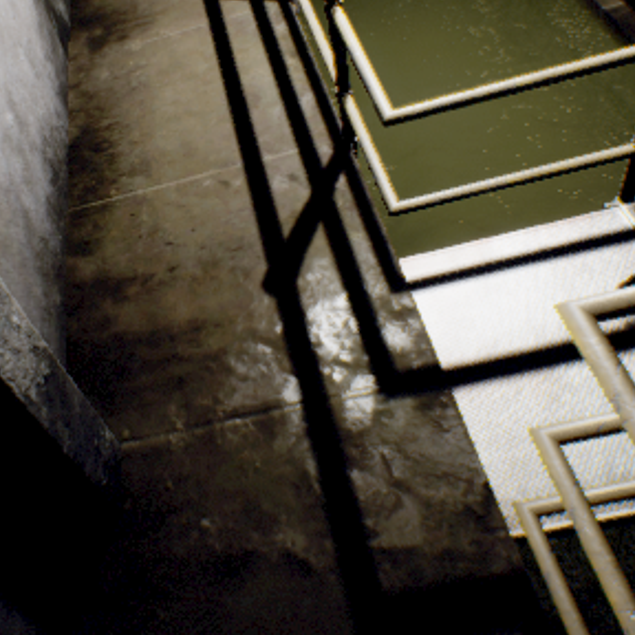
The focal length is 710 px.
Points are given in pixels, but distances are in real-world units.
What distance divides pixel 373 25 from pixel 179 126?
8.14 ft

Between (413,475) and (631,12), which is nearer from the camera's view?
(413,475)

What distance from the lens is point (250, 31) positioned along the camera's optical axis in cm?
385

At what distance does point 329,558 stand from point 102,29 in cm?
334

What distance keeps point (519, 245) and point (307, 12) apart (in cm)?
157

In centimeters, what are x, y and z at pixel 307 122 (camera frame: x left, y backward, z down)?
(5, -339, -96)

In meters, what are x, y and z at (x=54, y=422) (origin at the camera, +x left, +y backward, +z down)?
(0.74, -1.95, 0.29)

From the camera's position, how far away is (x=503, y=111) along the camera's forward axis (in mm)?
4653

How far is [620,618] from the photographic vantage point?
1558 millimetres

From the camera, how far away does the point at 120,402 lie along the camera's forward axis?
106 inches

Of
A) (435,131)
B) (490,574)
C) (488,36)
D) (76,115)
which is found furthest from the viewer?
(488,36)

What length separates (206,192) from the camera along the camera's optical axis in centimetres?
322

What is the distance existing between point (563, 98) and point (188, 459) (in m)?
3.45

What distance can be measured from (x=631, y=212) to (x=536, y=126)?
5.87ft

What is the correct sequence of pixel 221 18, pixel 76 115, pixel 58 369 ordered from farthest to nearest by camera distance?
pixel 221 18, pixel 76 115, pixel 58 369

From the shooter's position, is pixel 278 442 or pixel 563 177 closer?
pixel 278 442

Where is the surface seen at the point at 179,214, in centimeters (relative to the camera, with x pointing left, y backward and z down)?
(64, -317, -47)

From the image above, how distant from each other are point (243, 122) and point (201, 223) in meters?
0.67

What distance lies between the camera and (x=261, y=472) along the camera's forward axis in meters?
2.51

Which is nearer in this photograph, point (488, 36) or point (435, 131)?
point (435, 131)

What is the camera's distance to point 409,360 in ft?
8.80

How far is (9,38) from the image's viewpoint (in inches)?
112

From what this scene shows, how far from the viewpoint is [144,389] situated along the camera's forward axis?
271 centimetres
